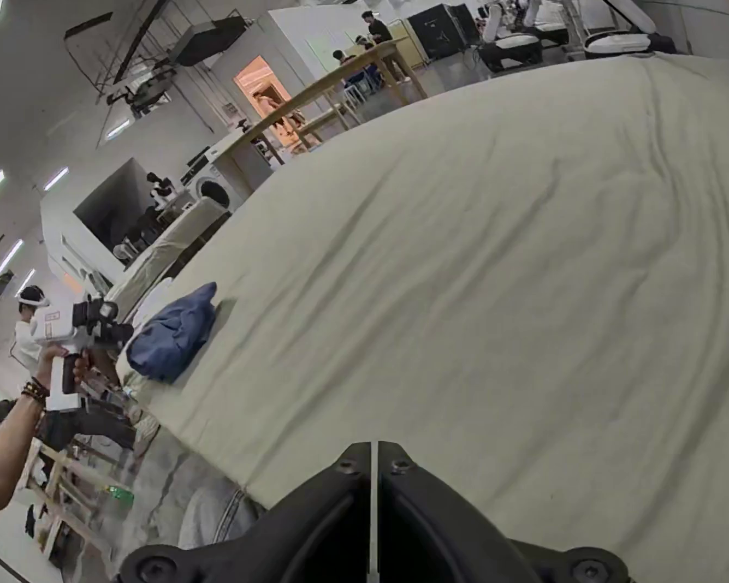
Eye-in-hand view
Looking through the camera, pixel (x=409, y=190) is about 0.4 meters away.
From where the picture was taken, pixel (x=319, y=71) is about 5.8 meters away.
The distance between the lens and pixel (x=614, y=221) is 0.2 meters.
